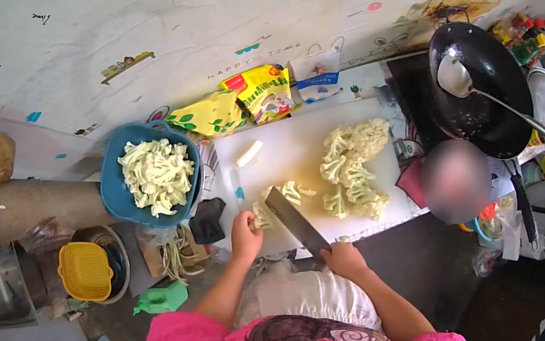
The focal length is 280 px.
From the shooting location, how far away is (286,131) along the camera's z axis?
0.678m

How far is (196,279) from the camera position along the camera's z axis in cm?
121.4

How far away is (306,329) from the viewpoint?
0.278 m

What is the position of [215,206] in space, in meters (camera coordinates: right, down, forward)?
(-0.143, 0.091, 0.684)

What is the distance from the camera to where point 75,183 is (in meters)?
0.455

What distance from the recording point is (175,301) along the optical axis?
1119 mm

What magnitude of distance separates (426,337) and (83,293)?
1.099 metres

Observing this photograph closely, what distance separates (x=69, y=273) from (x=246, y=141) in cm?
88.3

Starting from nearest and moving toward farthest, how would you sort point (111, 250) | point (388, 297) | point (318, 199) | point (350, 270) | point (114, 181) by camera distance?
1. point (388, 297)
2. point (350, 270)
3. point (114, 181)
4. point (318, 199)
5. point (111, 250)

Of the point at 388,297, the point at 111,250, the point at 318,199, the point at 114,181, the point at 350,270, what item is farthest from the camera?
the point at 111,250

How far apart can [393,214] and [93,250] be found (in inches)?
39.16

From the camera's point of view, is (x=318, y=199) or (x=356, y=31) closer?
(x=356, y=31)

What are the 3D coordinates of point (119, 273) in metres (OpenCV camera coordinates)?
(-0.626, 0.407, 0.942)

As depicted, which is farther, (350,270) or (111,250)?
(111,250)

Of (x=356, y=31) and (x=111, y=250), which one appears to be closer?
(x=356, y=31)

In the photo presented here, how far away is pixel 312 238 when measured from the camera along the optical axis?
0.694 metres

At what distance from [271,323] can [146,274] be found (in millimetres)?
1053

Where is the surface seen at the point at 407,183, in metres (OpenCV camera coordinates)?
(0.344, 0.025, 0.643)

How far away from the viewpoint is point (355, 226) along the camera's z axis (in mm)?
663

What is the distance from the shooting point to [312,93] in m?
0.677

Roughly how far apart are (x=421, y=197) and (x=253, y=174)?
440mm

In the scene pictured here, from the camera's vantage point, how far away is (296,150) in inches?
26.54

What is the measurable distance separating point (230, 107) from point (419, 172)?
50.5 cm
